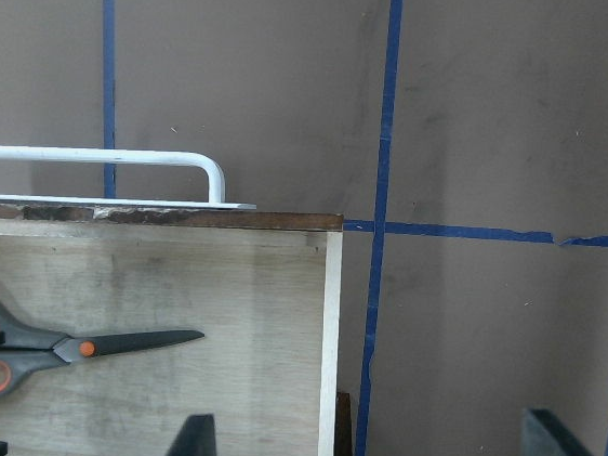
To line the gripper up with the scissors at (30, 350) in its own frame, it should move 21.6 centimetres to the left and 3.7 centimetres down.
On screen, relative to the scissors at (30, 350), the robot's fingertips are lower.
